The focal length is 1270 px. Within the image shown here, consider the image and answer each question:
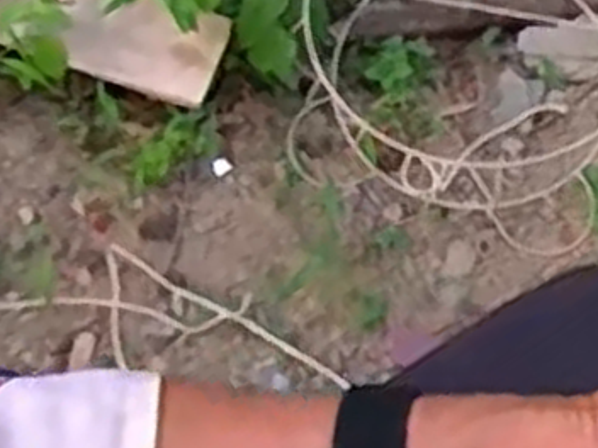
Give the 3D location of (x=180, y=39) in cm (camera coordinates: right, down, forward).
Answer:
(-10.0, -15.6, 108.0)

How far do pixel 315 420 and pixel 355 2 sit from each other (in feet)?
2.723

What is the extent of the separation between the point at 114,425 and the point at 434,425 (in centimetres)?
8.9

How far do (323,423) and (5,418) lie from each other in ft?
0.295

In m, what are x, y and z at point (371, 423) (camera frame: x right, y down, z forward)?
(0.020, 0.056, 0.358)

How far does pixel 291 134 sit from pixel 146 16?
163mm

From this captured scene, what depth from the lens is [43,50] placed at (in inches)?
42.83

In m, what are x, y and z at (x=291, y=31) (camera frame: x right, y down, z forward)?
(-0.006, -0.159, 1.045)

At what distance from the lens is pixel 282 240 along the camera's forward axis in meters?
1.077

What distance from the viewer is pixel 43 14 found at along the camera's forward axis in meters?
1.070

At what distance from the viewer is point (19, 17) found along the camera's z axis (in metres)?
1.071

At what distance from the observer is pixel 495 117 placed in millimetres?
1118

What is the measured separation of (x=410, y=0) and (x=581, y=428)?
2.775ft

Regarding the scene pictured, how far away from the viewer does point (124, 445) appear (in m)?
0.356

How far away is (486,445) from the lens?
33.9cm

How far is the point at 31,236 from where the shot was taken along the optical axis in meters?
1.079

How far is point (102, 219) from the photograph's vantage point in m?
1.079

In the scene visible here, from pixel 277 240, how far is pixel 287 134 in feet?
0.344
